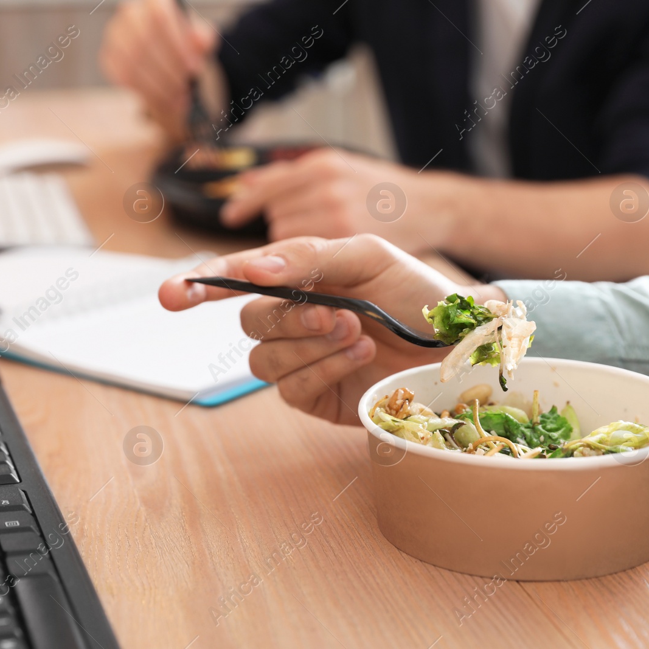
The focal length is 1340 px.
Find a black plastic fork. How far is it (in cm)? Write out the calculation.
Location: (326, 301)
Opposite edges: (191, 277), (446, 343)
Apparent size = √((446 - 191)² + (343 - 277)²) = 263 px
Real size ≈ 13.3 cm
Distance from the camera = focal length · real size / apparent size = 1340 · 13.3 / 263 = 67.8 cm
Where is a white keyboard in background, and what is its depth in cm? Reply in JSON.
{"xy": [2, 212], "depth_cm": 115.2}
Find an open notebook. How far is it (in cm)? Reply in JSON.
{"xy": [88, 320], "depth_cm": 89.5}
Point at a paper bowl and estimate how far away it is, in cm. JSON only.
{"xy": [532, 491], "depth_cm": 59.3}
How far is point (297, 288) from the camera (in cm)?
69.8
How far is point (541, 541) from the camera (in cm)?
60.1
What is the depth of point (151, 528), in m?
0.650
